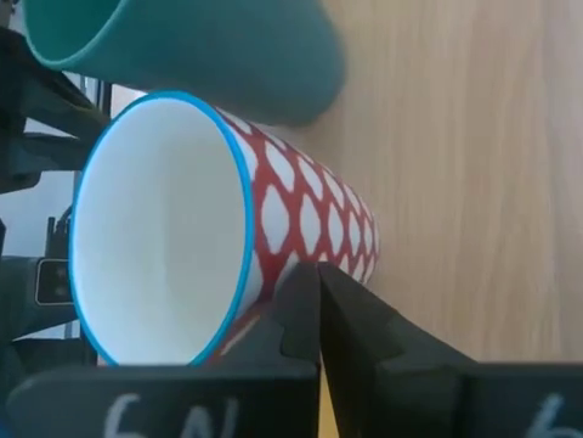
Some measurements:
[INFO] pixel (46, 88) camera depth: 6 in
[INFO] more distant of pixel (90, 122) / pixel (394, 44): pixel (394, 44)
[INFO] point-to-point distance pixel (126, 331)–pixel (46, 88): 4 in
